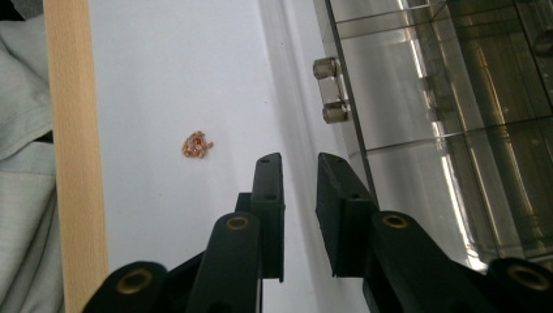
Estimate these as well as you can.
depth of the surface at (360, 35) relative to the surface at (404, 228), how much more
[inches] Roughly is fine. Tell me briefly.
Approximately 5 inches.
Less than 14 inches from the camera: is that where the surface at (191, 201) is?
yes
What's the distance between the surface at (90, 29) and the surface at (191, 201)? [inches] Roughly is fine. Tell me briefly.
Somewhere around 6 inches.
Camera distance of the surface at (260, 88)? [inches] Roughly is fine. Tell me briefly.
About 8 inches from the camera.
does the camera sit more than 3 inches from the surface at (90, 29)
yes
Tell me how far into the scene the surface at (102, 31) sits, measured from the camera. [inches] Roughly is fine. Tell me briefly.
Approximately 8 inches.
